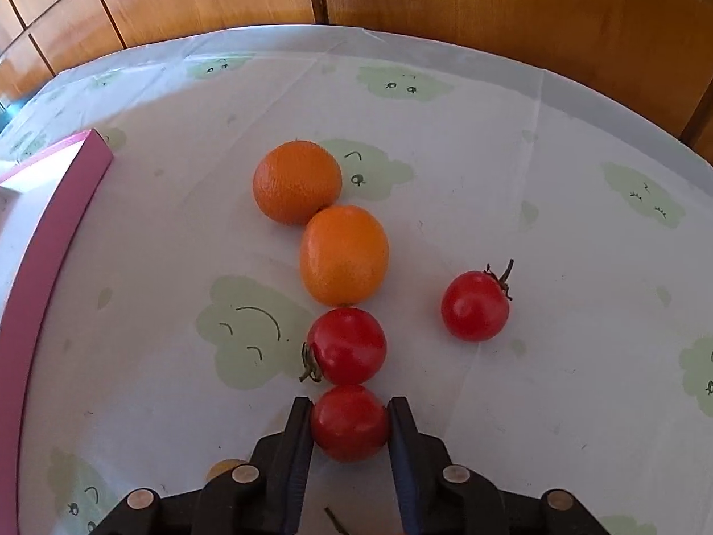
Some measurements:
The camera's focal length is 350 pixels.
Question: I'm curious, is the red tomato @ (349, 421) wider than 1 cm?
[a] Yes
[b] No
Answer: a

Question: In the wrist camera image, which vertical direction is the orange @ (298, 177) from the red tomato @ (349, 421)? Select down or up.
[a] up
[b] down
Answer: a

